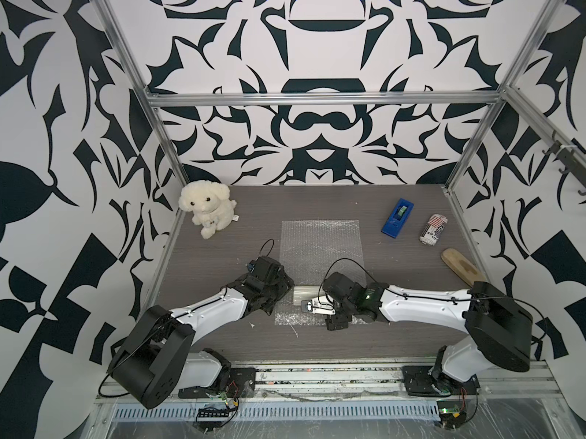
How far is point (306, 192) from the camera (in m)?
1.266
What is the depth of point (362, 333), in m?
0.849
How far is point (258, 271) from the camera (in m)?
0.706
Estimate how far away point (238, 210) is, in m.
1.133
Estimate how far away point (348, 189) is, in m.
1.262
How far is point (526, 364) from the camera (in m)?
0.435
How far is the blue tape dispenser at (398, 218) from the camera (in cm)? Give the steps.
Endpoints: (388, 235), (408, 201)
Physical span ≈ 15.5 cm
Apparent span = sqrt((408 - 388)^2 + (235 - 201)^2) = 39 px
Focal length ≈ 280 px
Depth = focal length * physical span / apparent span = 280 * 15.5 / 39 = 111.3 cm
